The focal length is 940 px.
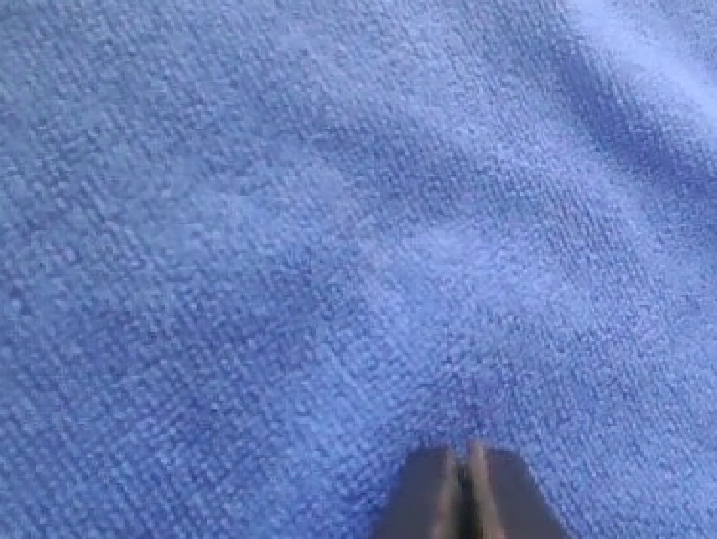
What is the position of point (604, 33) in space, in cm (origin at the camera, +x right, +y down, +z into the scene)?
(4.0, -3.8, 15.1)

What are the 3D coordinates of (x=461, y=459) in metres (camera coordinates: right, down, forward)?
(0.012, 0.023, 0.113)

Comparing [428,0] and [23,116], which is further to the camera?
[428,0]

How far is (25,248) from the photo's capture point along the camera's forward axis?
0.108 m

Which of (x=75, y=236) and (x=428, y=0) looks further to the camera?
(x=428, y=0)

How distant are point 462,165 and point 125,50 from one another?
1.84 inches

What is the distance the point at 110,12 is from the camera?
118mm

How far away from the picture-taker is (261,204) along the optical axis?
118 mm

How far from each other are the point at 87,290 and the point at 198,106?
27 mm

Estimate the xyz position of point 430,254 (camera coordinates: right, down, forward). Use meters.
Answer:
(0.010, -0.002, 0.127)

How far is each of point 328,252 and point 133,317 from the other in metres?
0.025

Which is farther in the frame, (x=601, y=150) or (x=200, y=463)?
(x=601, y=150)

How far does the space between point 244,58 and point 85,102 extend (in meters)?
0.021

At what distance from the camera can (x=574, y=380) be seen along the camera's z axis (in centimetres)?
13.0

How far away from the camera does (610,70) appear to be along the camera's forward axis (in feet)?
0.485

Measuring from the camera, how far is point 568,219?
139mm

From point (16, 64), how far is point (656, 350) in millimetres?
95

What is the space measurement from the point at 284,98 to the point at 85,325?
0.038m

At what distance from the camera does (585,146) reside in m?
0.145

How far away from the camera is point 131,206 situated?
113mm

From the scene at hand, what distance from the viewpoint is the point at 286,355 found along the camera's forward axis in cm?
11.5
